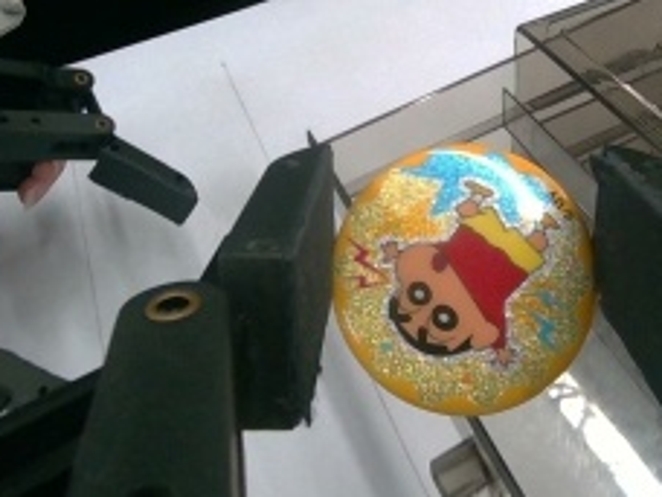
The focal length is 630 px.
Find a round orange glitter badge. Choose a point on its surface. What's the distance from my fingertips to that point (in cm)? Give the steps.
Where the fingertips would meet: at (457, 207), depth ≈ 11.2 cm
Round orange glitter badge: at (463, 254), depth ≈ 8.5 cm
Ahead = object depth - fingertip depth = 8.5 - 11.2 = -2.7 cm
Right of the fingertips ≈ -0.1 cm
Down from the fingertips ≈ 0.4 cm
Straight-line distance = √(ahead² + right² + down²) = √((-2.7)² + (-0.1)² + 0.4²) = 2.7 cm
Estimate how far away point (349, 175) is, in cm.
19.4
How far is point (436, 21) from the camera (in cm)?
38.6
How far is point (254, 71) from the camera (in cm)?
37.1
